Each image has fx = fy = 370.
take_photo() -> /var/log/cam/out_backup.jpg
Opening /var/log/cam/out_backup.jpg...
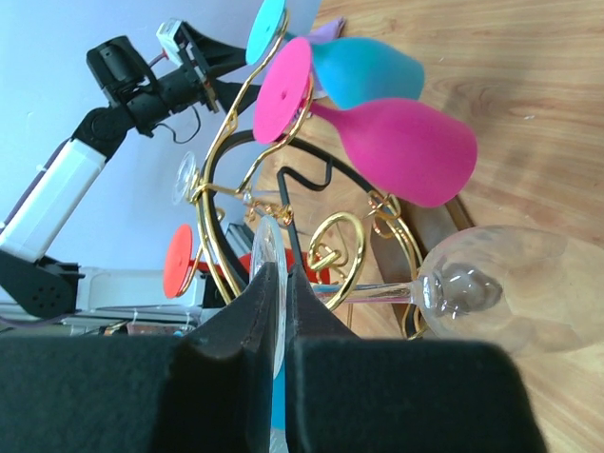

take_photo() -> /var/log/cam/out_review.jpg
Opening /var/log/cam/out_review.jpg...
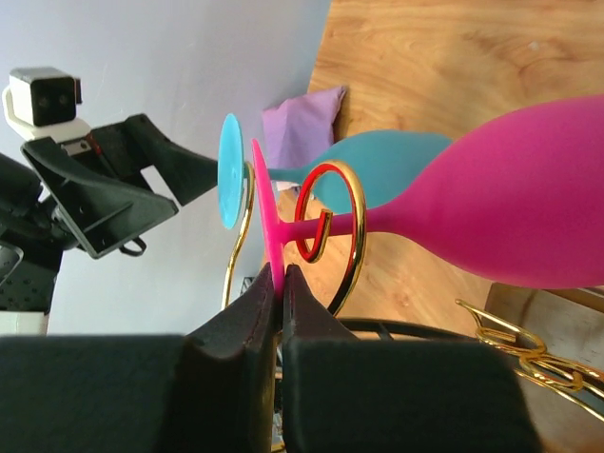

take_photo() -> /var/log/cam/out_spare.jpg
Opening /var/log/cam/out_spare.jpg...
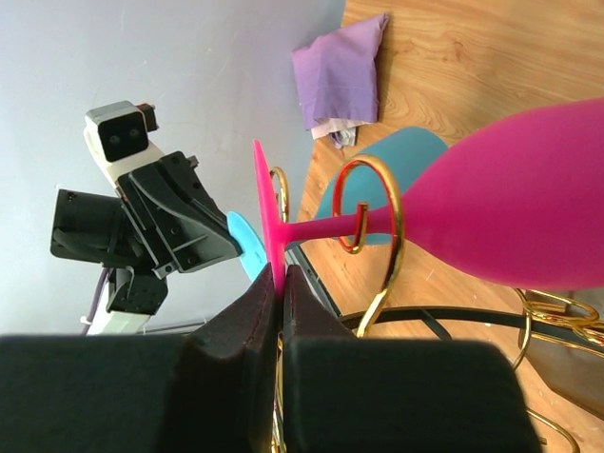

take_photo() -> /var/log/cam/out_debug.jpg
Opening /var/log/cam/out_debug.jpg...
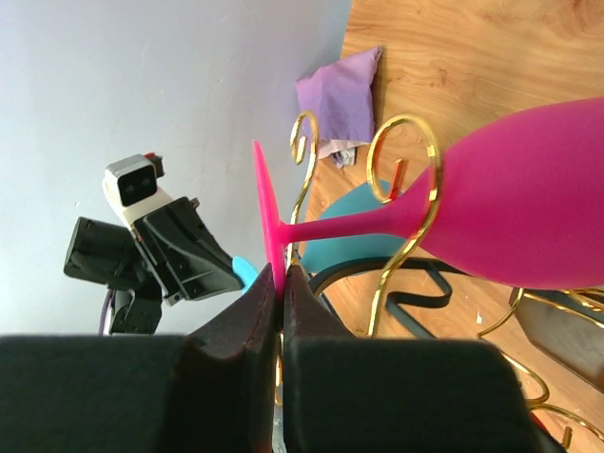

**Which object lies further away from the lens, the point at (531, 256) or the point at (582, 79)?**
The point at (582, 79), it's more distant.

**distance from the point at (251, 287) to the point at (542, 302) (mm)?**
Straight line: 352 mm.

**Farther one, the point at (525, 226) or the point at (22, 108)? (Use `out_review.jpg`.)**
I'd go with the point at (22, 108).

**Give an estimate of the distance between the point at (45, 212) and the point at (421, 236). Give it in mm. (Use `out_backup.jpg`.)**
They're about 504 mm apart.

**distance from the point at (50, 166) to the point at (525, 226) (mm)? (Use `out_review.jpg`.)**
Roughly 300 mm in a straight line.

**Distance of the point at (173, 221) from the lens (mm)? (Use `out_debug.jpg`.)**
Estimated at 376 mm.

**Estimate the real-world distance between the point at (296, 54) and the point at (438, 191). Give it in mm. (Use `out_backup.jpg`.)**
It comes to 156 mm.

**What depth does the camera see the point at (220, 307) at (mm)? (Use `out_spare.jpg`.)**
It's 1016 mm away.

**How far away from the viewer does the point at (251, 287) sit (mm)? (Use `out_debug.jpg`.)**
Close to 114 mm.

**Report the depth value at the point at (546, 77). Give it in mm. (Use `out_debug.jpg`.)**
Somewhere near 355 mm.

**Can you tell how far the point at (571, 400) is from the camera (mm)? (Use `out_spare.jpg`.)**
About 323 mm from the camera.

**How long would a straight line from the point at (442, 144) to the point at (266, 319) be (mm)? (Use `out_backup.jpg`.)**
My estimate is 248 mm.

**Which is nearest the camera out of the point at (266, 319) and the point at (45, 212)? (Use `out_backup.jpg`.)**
The point at (266, 319) is in front.

